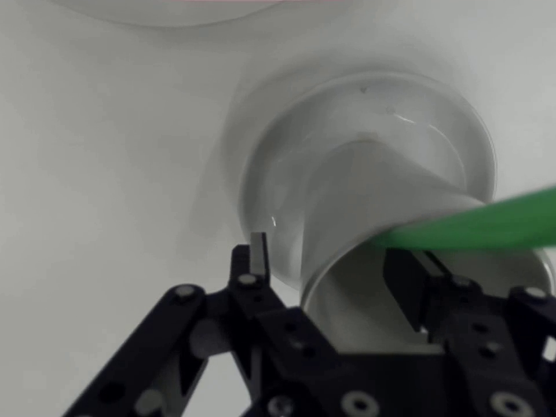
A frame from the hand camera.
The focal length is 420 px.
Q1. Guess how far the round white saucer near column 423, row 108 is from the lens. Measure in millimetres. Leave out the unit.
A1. 242

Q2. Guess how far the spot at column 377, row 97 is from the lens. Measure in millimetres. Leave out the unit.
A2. 239

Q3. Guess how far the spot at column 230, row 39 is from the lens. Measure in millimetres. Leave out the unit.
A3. 231

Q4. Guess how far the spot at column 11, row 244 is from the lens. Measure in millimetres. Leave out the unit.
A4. 285

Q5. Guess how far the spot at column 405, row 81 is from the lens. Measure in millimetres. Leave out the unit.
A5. 235

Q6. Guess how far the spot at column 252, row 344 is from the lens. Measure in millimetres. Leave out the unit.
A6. 110

